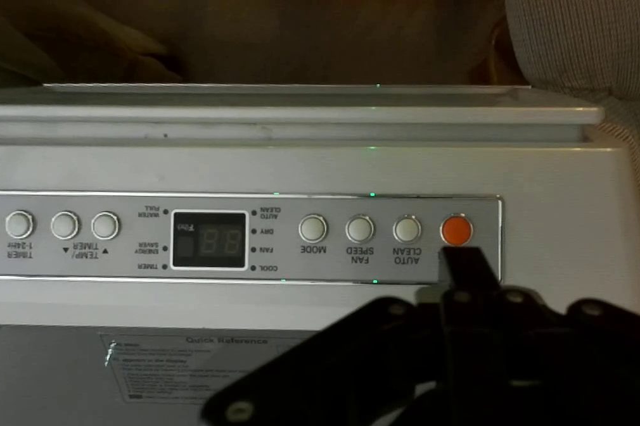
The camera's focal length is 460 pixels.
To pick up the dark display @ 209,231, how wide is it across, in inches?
1.6 in or so.

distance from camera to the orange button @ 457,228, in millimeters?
Roughly 249 mm from the viewpoint.

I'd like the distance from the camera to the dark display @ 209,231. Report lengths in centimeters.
Looks like 25.5 cm.

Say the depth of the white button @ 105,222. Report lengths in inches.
10.1 in or so.

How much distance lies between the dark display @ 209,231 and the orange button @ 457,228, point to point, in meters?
I get 0.135 m.

